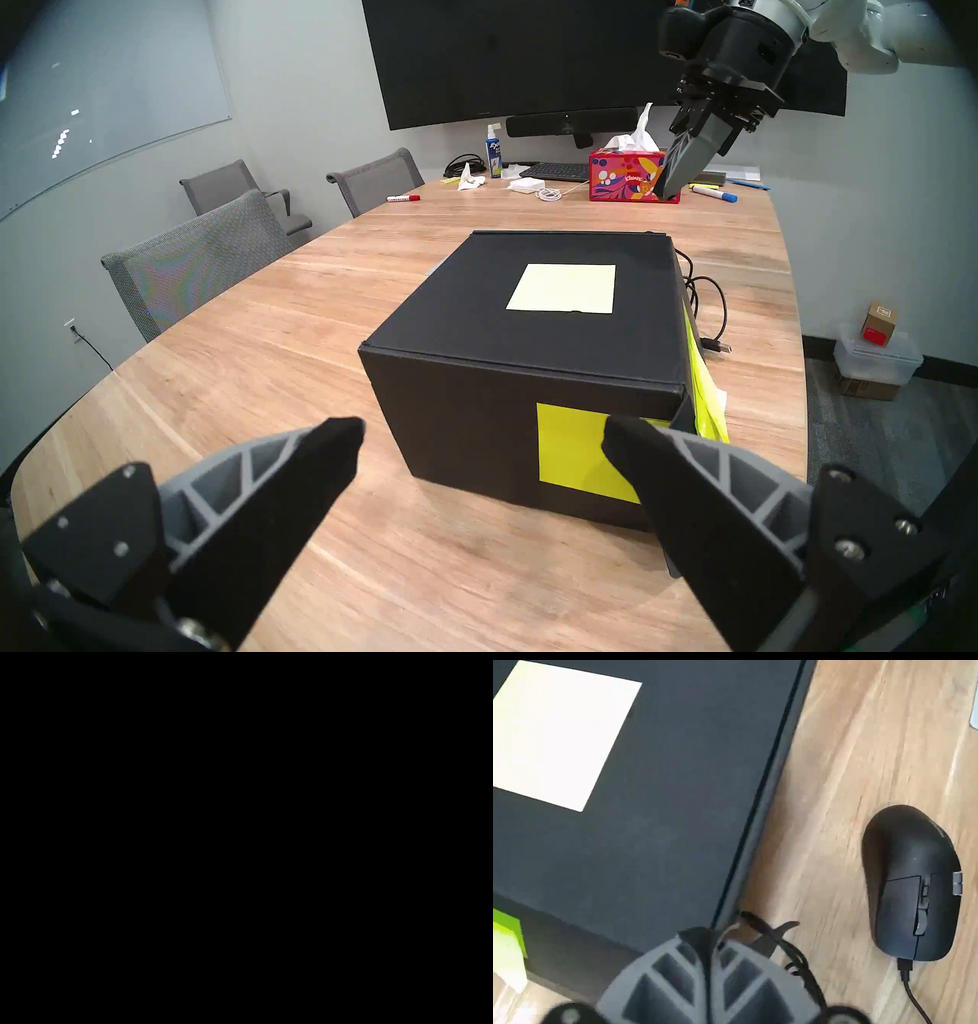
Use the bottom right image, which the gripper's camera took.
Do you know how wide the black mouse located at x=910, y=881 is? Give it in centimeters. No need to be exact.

Roughly 7 centimeters

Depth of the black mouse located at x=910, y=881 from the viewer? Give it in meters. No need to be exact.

Roughly 0.27 meters

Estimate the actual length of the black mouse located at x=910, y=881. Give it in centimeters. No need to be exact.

Roughly 12 centimeters

